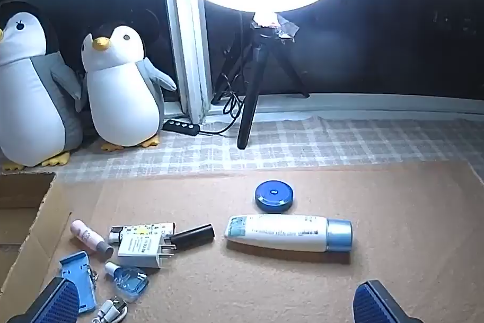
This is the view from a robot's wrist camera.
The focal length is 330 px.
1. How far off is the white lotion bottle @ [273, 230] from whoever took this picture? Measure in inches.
Estimated at 13.9in.
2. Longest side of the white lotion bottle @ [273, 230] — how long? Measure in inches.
Around 5.6in long.
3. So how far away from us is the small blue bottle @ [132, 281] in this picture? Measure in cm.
I'd estimate 33.4cm.
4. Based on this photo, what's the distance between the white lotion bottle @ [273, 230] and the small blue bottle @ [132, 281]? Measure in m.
approx 0.163m
